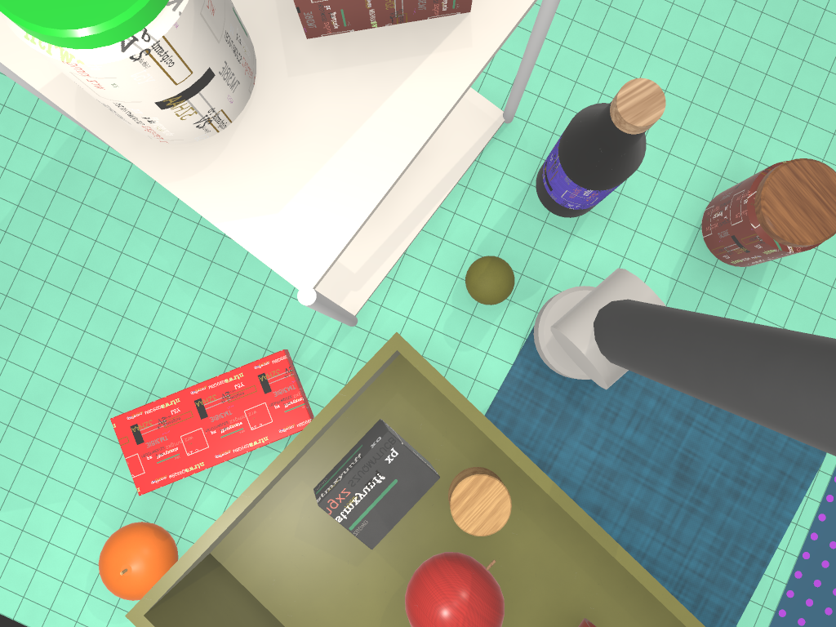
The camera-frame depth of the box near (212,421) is 68 cm.
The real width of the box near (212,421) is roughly 7 cm.
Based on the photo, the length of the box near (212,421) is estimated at 16 cm.
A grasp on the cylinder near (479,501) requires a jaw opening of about 5 cm.
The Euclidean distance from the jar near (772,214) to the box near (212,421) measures 48 cm.
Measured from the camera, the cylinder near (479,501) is 65 cm away.
